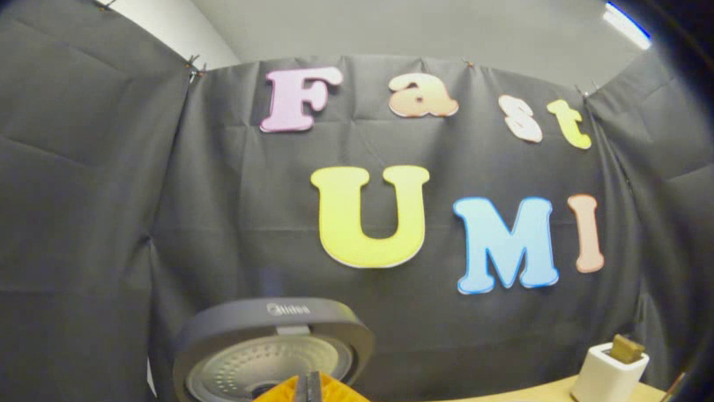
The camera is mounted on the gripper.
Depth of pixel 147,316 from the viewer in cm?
63.9 cm

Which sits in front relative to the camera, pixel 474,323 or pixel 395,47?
pixel 474,323

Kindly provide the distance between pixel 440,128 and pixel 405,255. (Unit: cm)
52.8 cm

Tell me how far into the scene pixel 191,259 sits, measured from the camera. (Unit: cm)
74.8 cm

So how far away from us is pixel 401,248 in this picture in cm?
78.2 cm

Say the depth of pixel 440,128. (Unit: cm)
95.4 cm

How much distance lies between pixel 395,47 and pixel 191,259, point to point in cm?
270.7 cm

